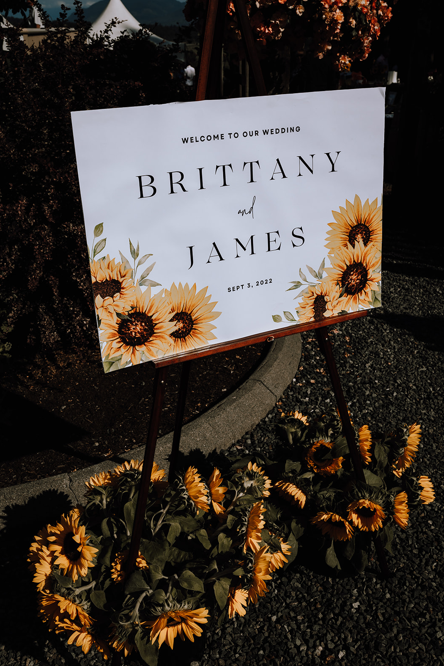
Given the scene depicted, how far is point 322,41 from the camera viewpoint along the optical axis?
3.52 m

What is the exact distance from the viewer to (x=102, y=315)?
52.3 inches

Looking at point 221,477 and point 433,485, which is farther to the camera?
point 433,485

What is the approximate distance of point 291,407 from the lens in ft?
10.4

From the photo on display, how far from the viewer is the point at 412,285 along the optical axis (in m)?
5.31

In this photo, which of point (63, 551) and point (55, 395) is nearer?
point (63, 551)

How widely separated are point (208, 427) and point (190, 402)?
0.45m

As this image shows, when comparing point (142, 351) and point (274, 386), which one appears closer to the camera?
point (142, 351)

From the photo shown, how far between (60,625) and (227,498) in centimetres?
69

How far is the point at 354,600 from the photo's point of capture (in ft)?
6.42

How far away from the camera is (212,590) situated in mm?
1606

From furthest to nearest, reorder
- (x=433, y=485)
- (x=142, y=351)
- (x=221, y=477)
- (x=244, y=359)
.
1. (x=244, y=359)
2. (x=433, y=485)
3. (x=221, y=477)
4. (x=142, y=351)

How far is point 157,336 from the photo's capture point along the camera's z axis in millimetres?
1404

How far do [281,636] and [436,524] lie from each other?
0.95 m

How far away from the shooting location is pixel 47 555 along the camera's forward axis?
1.60 metres

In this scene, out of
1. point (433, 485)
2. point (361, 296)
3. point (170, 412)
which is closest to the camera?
point (361, 296)

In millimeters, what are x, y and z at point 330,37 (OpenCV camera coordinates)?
(764, -2076, 3422)

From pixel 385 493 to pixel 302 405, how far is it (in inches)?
51.0

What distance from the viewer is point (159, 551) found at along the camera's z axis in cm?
164

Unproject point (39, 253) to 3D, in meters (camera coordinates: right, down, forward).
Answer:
(-1.12, -0.49, 2.99)

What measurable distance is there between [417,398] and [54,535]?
2500 mm

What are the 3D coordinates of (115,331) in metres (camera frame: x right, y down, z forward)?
(-0.29, 0.00, 1.35)

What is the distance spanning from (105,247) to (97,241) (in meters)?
0.03
